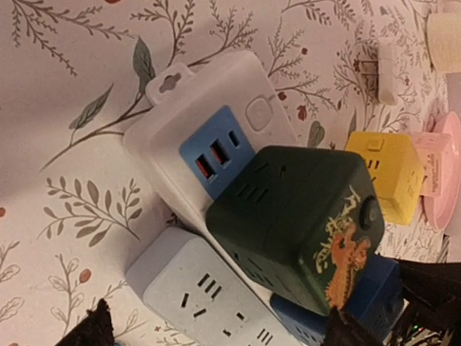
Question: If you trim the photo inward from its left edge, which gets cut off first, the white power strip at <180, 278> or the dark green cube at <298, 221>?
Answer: the white power strip

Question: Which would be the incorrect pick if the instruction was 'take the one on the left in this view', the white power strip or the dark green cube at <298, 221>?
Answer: the dark green cube

